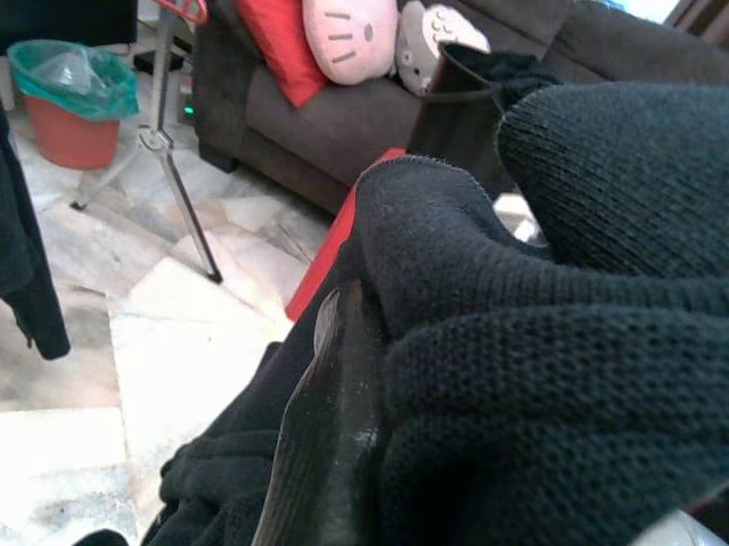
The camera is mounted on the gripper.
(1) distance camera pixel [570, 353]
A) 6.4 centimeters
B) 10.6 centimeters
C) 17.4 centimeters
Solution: A
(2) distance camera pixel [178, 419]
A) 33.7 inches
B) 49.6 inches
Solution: A
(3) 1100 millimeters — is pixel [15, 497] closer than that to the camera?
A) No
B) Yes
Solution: B
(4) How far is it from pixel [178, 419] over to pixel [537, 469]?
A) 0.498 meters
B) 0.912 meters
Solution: B
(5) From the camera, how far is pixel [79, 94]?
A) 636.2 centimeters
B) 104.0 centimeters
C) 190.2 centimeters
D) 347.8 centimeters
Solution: B
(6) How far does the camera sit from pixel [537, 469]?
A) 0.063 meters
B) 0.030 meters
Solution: A
